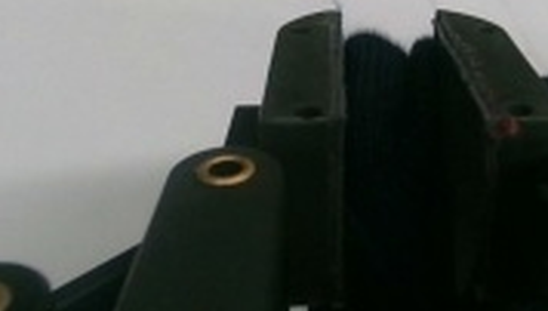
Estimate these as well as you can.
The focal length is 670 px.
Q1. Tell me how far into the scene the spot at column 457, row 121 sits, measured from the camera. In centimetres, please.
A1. ~9.2 centimetres.

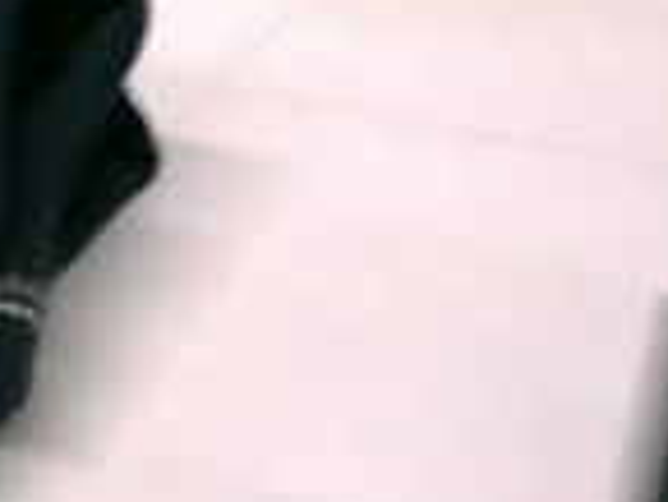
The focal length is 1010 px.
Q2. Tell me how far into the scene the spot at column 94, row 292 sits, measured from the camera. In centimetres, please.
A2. ~22.0 centimetres.

